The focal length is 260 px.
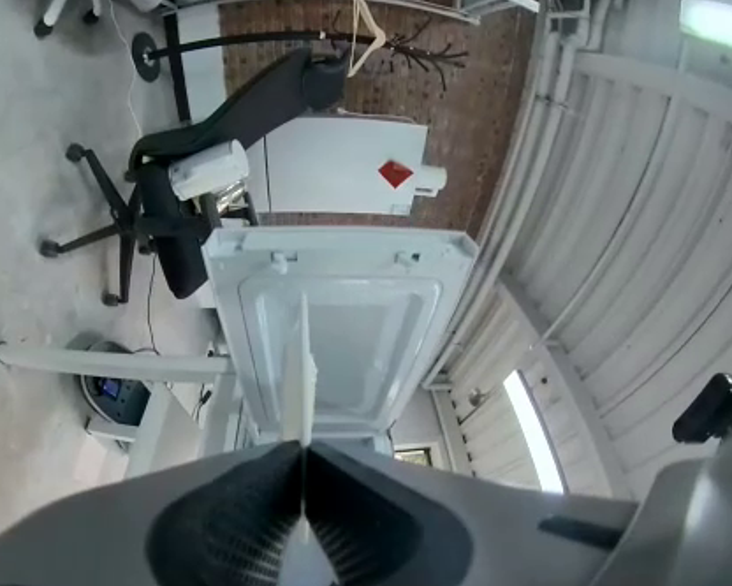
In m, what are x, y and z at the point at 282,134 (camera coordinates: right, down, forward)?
(-0.344, -0.723, 1.064)

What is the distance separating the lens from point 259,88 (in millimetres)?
548

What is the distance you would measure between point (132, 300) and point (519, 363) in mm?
2775

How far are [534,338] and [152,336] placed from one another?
2.44m

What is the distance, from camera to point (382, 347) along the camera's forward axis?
25.4 cm

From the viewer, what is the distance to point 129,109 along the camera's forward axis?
0.75m

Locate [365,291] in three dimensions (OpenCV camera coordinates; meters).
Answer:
(0.000, -0.001, 0.205)

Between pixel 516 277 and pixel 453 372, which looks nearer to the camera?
pixel 516 277

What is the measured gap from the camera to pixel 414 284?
0.21m

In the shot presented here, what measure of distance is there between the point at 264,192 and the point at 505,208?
66.93 inches

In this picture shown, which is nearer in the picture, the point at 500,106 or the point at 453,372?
the point at 500,106

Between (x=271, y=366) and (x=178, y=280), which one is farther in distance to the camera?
(x=178, y=280)

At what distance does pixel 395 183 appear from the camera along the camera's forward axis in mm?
1332

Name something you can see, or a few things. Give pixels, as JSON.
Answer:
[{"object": "plate", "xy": [303, 379]}]

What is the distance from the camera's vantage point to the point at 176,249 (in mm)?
637

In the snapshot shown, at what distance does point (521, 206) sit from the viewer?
70.42 inches

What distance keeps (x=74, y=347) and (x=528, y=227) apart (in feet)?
9.64

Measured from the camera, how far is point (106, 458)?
56.6 cm
